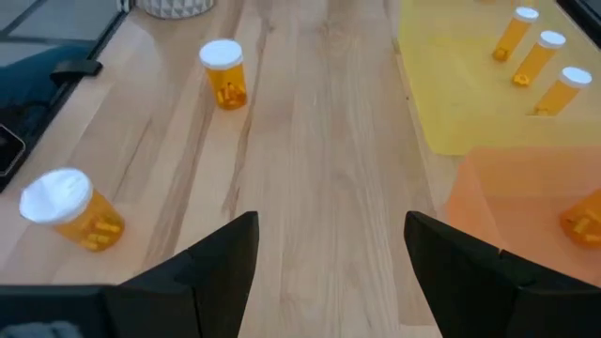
Determine where the bottle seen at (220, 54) lies with respect to the gripper's fingertips, reporting x, y, z in mm with camera axes x right, y down, z forward. (-95, -140, 208)
